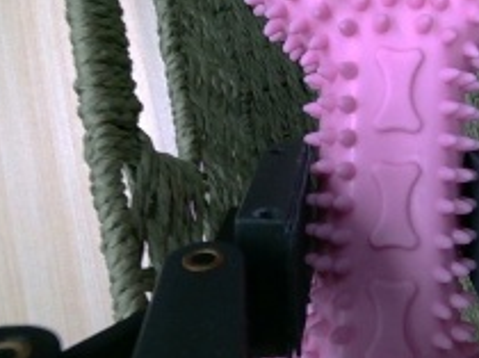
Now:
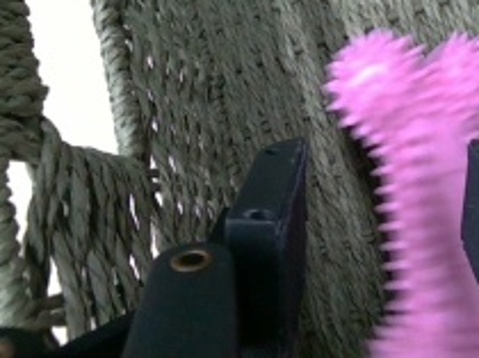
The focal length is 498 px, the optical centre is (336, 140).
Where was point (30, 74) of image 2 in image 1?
[132, 94]
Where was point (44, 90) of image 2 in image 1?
[141, 106]
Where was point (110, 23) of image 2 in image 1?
[174, 49]
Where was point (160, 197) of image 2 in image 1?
[208, 196]
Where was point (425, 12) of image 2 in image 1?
hidden
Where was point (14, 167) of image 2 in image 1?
[121, 167]
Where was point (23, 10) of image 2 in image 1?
[125, 42]
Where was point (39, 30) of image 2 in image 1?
hidden
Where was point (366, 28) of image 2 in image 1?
hidden
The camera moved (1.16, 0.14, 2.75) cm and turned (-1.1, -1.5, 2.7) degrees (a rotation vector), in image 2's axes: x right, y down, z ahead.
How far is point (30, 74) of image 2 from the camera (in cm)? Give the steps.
In image 1: (132, 94)
Lens distortion: small
With the camera's turn undone = (132, 94) rotated by (1.1, 1.5, -2.7) degrees = (145, 94)
Shift in x = 145 − 30 = 115 px
Pixels from centre = 145 − 336 = -191 px
Depth = (focal length × move right − pixels from centre × move ahead) ÷ shift = (498 × 1.16 − (-191) × 2.75) ÷ 115 = (577.68 − (-525.25)) ÷ 115 = 1102.93 ÷ 115 = 9.6 cm
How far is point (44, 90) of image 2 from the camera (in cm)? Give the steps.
In image 1: (141, 106)
Lens distortion: small
With the camera's turn undone = (141, 106) rotated by (1.1, 1.5, -2.7) degrees = (154, 106)
Shift in x = 154 − 44 = 110 px
Pixels from centre = 154 − 336 = -182 px
Depth = (focal length × move right − pixels from centre × move ahead) ÷ shift = (498 × 1.16 − (-182) × 2.75) ÷ 110 = (577.68 − (-500.5)) ÷ 110 = 1078.18 ÷ 110 = 9.8 cm
